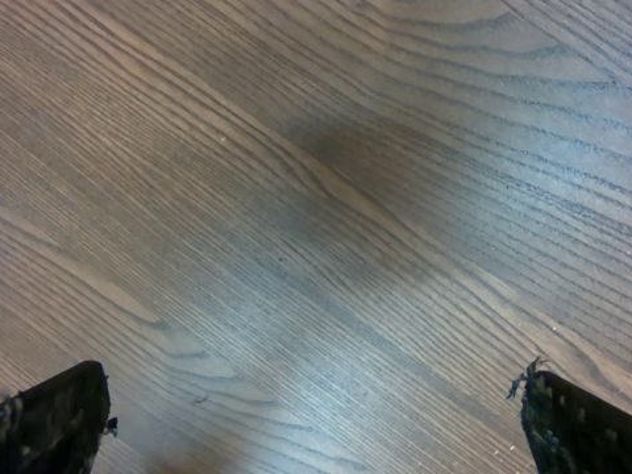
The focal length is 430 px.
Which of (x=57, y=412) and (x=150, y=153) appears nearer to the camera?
(x=57, y=412)

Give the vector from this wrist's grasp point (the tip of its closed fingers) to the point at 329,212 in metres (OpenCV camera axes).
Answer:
(0.008, -0.049, 0.172)

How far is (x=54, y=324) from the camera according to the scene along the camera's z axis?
0.341m

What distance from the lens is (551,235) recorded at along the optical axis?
9.46 inches

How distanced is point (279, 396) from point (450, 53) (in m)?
0.250

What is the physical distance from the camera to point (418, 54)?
23.4 cm

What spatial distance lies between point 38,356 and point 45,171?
156 millimetres

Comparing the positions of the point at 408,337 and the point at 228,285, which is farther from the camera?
the point at 228,285

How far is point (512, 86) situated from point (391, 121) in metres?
0.066

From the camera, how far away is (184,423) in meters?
0.335

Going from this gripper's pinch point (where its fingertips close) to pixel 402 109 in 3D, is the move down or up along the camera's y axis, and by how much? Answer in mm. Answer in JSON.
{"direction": "up", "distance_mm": 106}

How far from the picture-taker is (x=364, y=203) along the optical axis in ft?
0.856

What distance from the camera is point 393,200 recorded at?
25.6 cm

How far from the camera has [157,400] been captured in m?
0.336

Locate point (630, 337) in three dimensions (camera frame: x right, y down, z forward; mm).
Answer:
(182, 59, 243)

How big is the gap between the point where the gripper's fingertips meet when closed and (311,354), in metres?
0.205

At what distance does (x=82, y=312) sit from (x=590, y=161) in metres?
0.359

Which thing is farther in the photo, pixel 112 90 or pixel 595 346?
pixel 112 90

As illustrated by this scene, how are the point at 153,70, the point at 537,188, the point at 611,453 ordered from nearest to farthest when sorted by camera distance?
the point at 611,453 < the point at 537,188 < the point at 153,70

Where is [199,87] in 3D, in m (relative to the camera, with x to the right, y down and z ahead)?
(-0.073, -0.093, 0.267)

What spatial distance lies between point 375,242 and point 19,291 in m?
0.287

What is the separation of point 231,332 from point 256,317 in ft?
0.077

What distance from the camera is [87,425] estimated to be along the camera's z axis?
8.9 cm

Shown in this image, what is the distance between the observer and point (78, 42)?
27.9 cm

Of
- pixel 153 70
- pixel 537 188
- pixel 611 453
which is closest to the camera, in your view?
pixel 611 453

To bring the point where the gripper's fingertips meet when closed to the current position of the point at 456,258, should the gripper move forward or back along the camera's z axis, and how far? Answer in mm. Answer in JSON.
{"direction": "forward", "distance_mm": 161}

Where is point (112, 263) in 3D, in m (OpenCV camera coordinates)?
(-0.149, 0.020, 0.314)
